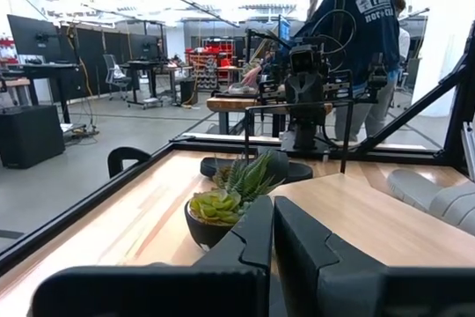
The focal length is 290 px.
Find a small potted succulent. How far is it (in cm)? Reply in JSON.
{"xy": [216, 207], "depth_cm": 35.4}
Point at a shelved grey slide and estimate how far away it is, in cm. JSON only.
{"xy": [464, 203], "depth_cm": 40.8}
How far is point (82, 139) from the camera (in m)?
4.006
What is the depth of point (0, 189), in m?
2.563
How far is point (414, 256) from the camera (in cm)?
30.9
